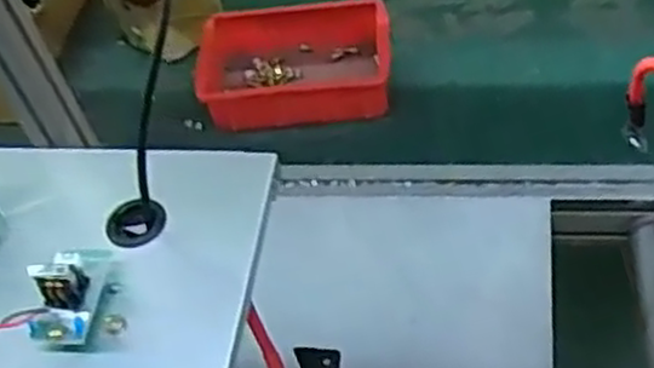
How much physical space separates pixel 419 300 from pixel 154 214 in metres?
0.375

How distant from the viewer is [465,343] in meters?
0.754

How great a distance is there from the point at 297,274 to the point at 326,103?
0.704 ft

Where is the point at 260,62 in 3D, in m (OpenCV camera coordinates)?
(-0.073, -0.137, 1.016)

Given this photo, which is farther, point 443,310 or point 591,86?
point 591,86

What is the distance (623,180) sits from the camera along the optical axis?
2.686ft

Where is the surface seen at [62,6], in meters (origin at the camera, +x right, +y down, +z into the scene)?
(-0.313, -0.211, 1.107)

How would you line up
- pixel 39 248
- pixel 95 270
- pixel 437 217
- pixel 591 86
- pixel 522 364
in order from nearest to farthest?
1. pixel 95 270
2. pixel 39 248
3. pixel 522 364
4. pixel 437 217
5. pixel 591 86

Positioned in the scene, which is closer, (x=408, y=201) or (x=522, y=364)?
(x=522, y=364)

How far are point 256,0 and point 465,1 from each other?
0.255 m

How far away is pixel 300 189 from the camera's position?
895mm

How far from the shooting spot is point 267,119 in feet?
3.112

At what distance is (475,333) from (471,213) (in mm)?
131

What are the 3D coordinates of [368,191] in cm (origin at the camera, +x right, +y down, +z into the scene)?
(4.2, 0.8, 87.9)

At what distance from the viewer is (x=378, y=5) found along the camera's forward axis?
96.7 cm

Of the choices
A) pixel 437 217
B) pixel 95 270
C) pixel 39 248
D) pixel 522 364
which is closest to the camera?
pixel 95 270

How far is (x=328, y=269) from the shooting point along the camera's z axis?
80.8 centimetres

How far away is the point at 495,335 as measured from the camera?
756 mm

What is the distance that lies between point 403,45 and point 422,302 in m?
0.342

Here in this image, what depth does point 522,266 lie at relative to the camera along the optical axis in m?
0.799

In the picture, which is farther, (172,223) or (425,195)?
(425,195)

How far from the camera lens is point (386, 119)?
3.153 ft

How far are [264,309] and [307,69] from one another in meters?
0.338
